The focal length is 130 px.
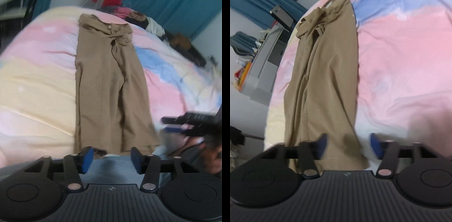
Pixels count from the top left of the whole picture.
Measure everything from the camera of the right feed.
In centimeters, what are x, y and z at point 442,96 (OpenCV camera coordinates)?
(13.1, -1.8, 12.4)

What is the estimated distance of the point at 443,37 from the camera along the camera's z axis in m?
0.128

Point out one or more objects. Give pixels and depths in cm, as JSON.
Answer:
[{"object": "trousers", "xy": [325, 85], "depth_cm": 26.1}, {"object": "cluttered grey desk", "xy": [263, 56], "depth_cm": 120.9}]

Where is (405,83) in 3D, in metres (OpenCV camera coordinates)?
(0.095, -0.040, 0.166)

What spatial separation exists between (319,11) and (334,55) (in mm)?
219

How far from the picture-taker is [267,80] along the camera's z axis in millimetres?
1205

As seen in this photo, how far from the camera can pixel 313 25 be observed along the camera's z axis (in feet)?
1.150

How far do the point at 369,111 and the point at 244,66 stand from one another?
155.0 centimetres

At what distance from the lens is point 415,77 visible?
0.516 ft

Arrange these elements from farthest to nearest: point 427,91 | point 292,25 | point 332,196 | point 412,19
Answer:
point 292,25 → point 412,19 → point 427,91 → point 332,196

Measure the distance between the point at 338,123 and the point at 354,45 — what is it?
0.167 metres

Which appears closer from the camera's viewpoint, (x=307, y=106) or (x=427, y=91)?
(x=427, y=91)

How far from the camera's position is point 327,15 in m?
0.342

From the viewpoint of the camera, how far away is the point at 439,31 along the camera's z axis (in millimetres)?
133

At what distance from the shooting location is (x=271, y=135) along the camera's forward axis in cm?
41.9

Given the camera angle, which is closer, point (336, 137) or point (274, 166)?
point (274, 166)

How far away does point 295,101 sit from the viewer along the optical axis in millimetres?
309

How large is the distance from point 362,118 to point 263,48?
1.615 metres
